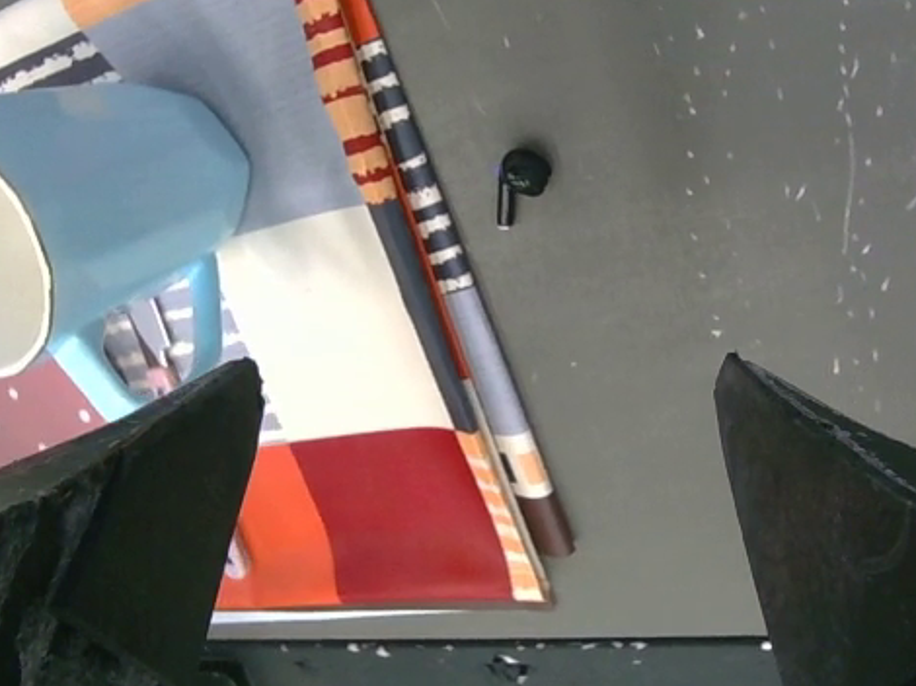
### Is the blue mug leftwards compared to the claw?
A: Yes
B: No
A

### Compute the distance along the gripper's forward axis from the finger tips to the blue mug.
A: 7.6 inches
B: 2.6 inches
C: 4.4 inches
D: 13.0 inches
B

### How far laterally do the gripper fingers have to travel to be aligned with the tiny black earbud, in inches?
right 0.4 inches

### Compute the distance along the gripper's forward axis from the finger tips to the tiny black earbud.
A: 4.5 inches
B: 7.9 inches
A

